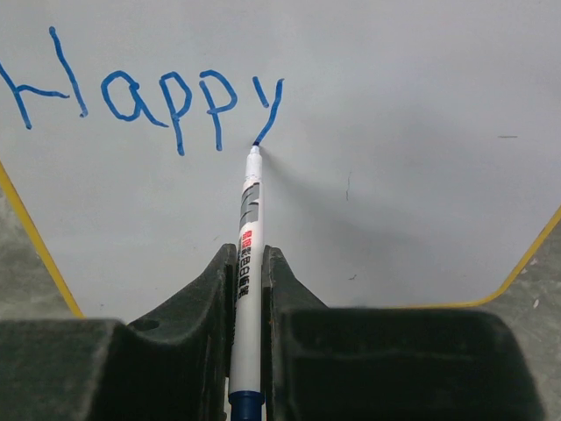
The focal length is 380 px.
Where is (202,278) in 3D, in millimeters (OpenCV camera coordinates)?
(-24, 20, 113)

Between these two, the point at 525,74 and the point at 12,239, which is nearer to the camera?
the point at 525,74

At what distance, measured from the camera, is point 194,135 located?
0.642 ft

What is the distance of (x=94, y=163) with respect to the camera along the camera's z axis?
0.200 meters

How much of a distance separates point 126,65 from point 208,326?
0.138 m

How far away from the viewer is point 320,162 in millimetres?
215

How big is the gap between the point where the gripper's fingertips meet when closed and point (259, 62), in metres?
0.089

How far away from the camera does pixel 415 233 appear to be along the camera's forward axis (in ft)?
0.864

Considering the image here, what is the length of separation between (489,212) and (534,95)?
0.277 ft

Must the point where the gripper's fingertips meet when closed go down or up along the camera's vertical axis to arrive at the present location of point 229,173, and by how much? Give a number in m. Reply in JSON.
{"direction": "up", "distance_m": 0.039}

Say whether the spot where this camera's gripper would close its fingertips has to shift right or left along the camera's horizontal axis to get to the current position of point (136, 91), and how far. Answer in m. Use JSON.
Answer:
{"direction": "left", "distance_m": 0.058}

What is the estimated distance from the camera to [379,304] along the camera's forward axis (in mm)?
318

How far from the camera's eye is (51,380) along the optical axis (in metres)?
0.032

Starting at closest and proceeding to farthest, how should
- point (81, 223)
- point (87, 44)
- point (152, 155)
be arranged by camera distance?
point (87, 44) → point (152, 155) → point (81, 223)

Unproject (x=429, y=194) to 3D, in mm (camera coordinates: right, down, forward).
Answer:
(92, -10, 239)

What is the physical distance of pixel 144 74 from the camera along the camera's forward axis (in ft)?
0.564

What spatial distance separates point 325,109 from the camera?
0.634 ft

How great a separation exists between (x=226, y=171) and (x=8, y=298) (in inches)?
9.90

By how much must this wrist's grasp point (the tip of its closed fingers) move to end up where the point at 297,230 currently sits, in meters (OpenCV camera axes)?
(0.021, -0.005, 0.100)

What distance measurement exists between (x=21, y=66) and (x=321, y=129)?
143 millimetres

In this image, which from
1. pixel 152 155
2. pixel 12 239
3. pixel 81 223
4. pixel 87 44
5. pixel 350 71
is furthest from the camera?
pixel 12 239

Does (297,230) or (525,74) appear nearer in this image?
(525,74)

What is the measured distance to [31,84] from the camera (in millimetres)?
169

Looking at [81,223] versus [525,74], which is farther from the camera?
[81,223]

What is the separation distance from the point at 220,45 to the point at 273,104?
3.8cm

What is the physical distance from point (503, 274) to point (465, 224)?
8.2 cm

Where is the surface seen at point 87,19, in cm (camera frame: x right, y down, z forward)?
(-8.1, -7.9, 15.4)
